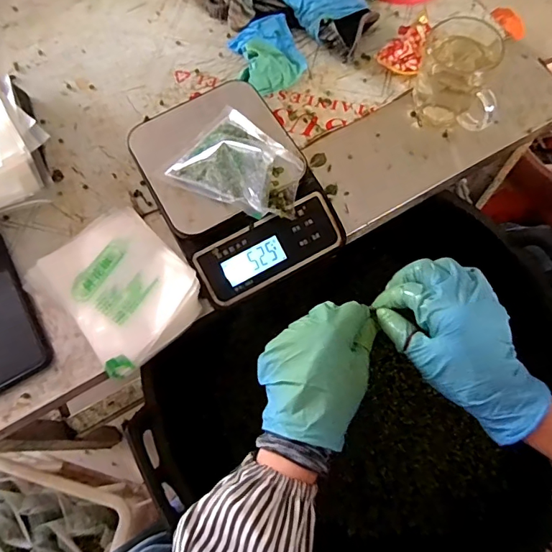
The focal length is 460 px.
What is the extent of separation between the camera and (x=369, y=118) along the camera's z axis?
531 mm

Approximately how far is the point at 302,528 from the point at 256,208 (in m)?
0.249

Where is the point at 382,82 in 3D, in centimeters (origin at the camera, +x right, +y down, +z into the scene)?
(12.7, -23.0, 54.6)

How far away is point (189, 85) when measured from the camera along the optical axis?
1.831 feet

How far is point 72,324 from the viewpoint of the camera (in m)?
0.456

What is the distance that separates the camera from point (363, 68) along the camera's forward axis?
55.5 cm

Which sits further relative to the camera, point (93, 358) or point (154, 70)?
point (154, 70)

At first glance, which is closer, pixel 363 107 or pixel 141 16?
pixel 363 107

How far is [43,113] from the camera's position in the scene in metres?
0.550

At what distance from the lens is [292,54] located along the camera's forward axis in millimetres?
552

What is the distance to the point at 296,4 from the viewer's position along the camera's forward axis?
540 millimetres

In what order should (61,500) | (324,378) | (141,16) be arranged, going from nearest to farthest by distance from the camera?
(324,378) → (61,500) → (141,16)

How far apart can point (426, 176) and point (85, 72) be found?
0.431 metres

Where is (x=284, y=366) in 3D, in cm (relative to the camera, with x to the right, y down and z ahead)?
(0.6, 7.0, 35.9)

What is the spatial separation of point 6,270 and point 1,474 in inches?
8.72

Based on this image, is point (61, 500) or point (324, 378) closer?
point (324, 378)

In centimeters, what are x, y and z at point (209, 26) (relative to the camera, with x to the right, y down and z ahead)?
(-8.4, -31.7, 58.5)

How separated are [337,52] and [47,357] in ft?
1.549

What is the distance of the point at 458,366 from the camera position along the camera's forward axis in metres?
0.343

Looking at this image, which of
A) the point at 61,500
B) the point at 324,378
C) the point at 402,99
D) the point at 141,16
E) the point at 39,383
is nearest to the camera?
the point at 324,378

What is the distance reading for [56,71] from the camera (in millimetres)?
571

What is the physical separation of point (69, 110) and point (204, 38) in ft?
0.621

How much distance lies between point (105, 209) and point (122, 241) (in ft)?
0.190
